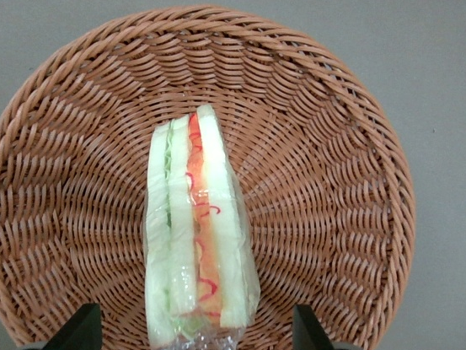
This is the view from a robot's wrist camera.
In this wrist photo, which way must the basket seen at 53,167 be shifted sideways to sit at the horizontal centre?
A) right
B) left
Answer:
A
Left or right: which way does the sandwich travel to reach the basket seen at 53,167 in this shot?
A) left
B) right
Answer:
A
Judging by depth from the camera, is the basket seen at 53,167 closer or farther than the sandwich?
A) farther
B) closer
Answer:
A
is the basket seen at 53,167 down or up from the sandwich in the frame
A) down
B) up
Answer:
B
